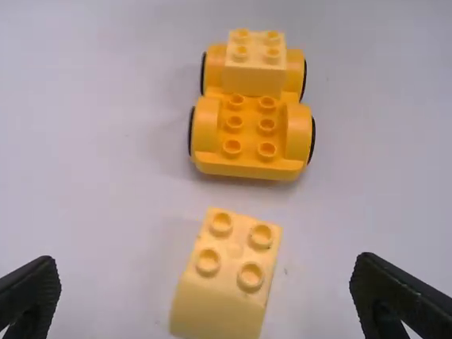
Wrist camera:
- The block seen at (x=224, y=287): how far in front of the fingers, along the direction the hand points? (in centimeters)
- 0.9cm
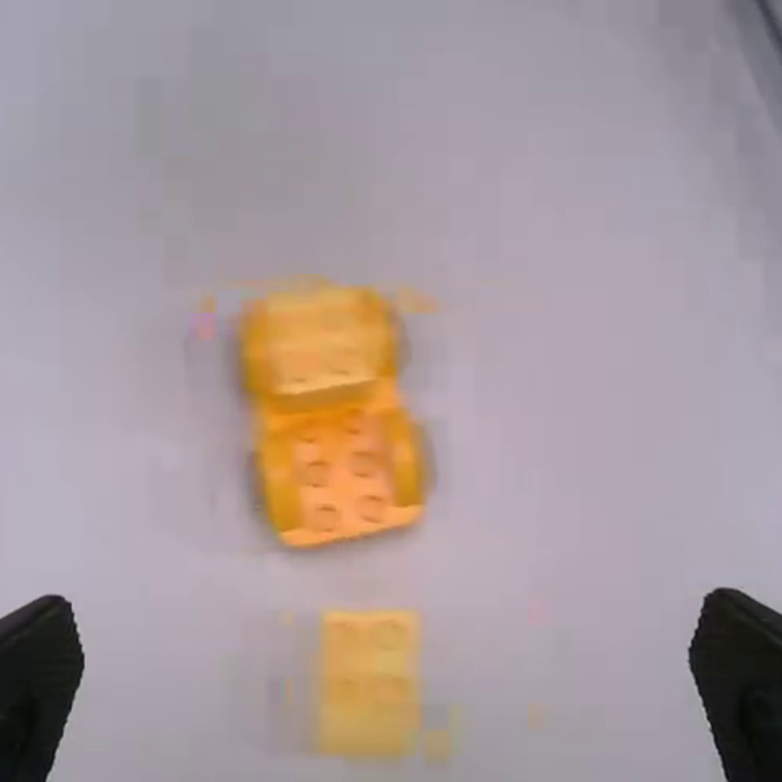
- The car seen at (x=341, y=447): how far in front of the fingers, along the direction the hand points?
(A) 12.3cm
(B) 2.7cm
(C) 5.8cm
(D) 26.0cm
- (A)
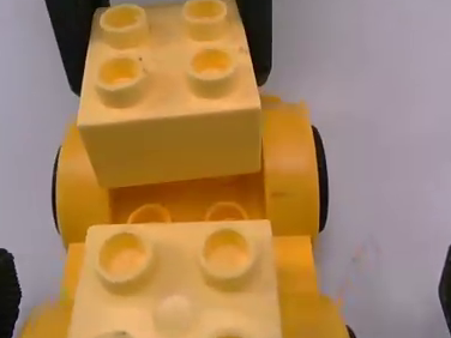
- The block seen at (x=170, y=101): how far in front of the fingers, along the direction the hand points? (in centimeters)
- 0.7cm
